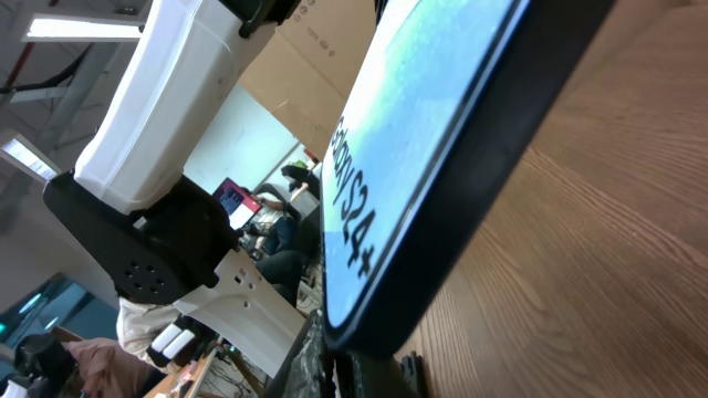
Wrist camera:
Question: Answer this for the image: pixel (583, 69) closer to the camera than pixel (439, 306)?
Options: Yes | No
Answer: No

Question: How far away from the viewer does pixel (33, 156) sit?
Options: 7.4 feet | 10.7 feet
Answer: 10.7 feet

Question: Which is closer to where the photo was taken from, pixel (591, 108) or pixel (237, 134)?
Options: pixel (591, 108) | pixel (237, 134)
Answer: pixel (591, 108)

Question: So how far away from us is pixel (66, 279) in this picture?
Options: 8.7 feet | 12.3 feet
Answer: 12.3 feet

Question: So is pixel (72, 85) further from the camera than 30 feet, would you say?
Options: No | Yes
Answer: No

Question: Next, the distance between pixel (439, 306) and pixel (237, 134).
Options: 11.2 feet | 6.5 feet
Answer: 11.2 feet

